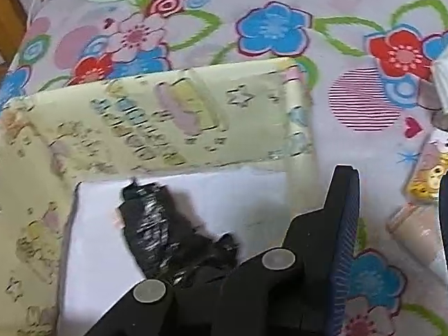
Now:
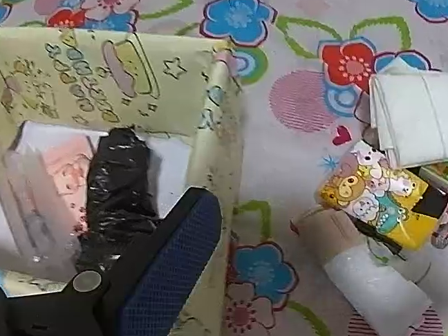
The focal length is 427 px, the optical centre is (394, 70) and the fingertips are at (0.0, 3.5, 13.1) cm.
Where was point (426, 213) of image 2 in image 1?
out of view
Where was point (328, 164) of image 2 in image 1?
[407, 159]
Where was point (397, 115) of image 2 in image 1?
out of view
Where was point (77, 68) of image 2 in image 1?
[131, 118]
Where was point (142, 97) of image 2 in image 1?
[208, 132]
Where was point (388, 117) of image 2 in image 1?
out of view
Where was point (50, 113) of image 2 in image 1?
[107, 169]
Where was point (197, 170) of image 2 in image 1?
[302, 192]
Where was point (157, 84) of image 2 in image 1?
[224, 116]
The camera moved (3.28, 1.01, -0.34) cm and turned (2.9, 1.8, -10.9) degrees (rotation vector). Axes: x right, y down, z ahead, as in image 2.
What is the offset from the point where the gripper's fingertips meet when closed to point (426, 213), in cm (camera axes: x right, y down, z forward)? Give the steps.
Same point in image 1: out of view, so can't triangulate
Estimated depth ≈ 25.5 cm
Right of the camera ≈ 2.0 cm
Down from the camera ≈ 9.0 cm
From the fingertips = (right, down, depth) - fingertips = (2.0, 9.0, 25.5) - (0.0, 3.5, 13.1) = (2.0, 5.5, 12.4) cm
Would the fingertips close on that exact spot? no
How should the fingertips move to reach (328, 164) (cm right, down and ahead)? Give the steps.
Same point in image 1: (407, 159)
Lens distortion: small
Corrected for the turn = (407, 159) rotated by (-2.9, -1.8, 10.9) degrees = (374, 181)
Disparity in x = 374 - 328 = 46 px
Pixels from centre = 374 - 394 = -20 px
Depth = (focal length · move right - pixels from centre · move ahead) / disparity = (427 · 3.28 - (-20) · (-0.34)) / 46 = (1400.56 - 6.8) / 46 = 1393.76 / 46 = 30.3 cm
Right of the camera ≈ -4.7 cm
Down from the camera ≈ 6.9 cm
From the fingertips = (right, down, depth) - fingertips = (-4.7, 6.9, 30.3) - (0.0, 3.5, 13.1) = (-4.7, 3.4, 17.2) cm
Would the fingertips close on that exact spot? no
